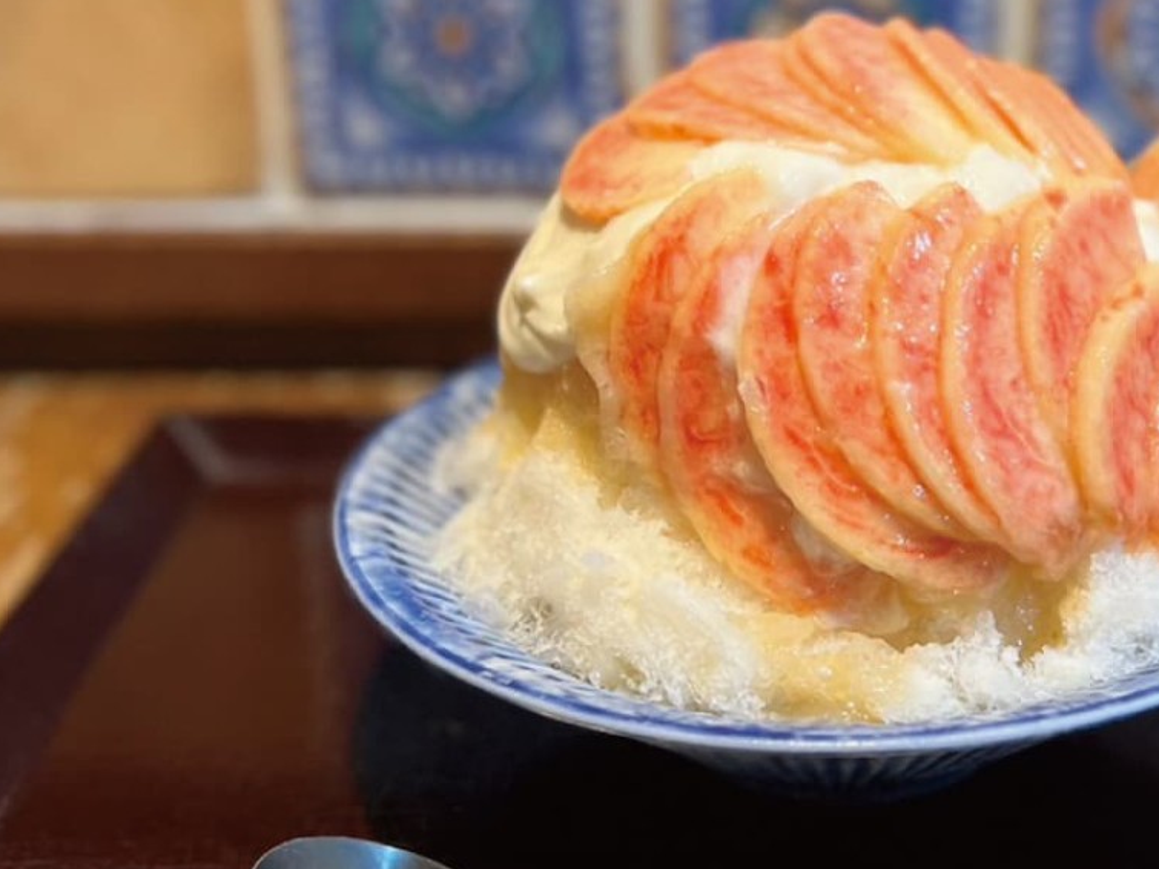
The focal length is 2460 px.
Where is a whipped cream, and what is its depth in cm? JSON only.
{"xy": [789, 178], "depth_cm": 40.7}
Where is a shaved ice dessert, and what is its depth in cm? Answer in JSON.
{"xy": [858, 398], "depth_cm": 38.9}
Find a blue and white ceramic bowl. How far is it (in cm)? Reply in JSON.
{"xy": [799, 756], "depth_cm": 37.8}
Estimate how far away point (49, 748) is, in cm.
44.8
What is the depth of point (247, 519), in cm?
54.1
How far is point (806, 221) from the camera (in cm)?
39.5
